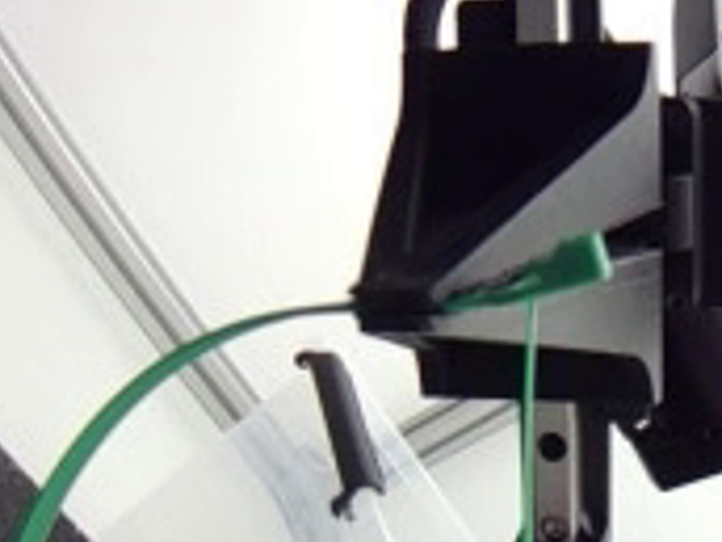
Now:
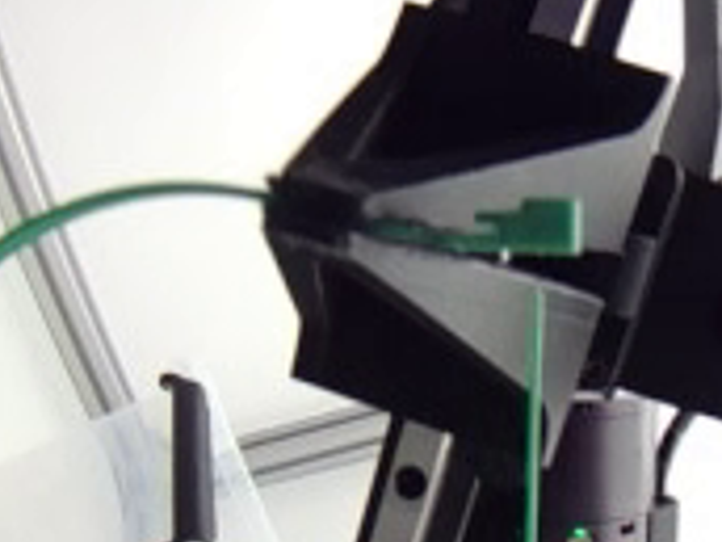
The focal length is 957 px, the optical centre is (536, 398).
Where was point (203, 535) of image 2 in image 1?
[372, 481]
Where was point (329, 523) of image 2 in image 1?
[494, 493]
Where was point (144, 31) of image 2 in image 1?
[191, 71]
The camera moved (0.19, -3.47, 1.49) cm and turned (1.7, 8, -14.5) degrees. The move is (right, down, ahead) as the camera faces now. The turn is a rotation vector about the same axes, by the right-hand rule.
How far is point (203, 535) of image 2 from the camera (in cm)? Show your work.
Match in image 1: (372, 481)
Lens distortion: too large to triangulate
Depth by eye ≈ 35.8 cm
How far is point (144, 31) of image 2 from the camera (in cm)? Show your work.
Match in image 1: (191, 71)
Lens distortion: too large to triangulate
Depth by eye ≈ 68.5 cm
